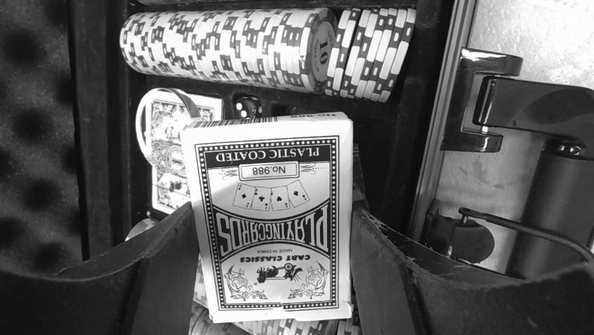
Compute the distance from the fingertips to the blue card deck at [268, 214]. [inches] 1.7 in
